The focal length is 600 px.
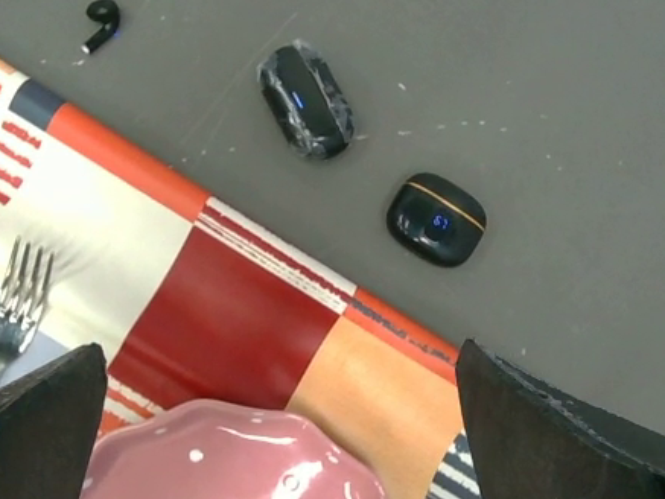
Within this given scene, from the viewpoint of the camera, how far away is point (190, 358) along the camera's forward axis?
31.1 centimetres

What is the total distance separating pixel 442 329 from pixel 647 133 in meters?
0.189

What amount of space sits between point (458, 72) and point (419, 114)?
0.039 metres

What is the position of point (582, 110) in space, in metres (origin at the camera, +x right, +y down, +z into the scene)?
(0.156, -0.087, 0.387)

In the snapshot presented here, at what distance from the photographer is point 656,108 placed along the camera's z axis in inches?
15.67

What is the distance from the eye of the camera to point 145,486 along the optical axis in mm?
291

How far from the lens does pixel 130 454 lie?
0.290 m

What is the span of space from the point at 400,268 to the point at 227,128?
0.418ft

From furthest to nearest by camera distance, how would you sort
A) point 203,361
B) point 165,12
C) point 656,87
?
point 656,87 > point 165,12 > point 203,361

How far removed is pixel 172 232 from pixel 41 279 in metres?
0.072

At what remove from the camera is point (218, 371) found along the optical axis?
0.313 meters

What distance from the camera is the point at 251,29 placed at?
1.159 ft

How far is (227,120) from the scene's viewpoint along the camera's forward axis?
342mm

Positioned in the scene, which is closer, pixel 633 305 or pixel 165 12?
pixel 165 12

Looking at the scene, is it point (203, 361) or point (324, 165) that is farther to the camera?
point (324, 165)

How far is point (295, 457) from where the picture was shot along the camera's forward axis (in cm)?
30.5

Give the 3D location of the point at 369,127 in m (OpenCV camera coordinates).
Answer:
(0.021, -0.072, 0.358)

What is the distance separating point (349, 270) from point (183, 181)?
10.4cm

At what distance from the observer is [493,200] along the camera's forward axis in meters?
0.365

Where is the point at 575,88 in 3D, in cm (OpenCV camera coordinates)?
(15.3, -10.1, 38.9)

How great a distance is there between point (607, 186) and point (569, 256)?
5.3cm

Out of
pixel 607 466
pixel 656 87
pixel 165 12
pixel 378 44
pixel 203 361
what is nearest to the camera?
pixel 607 466
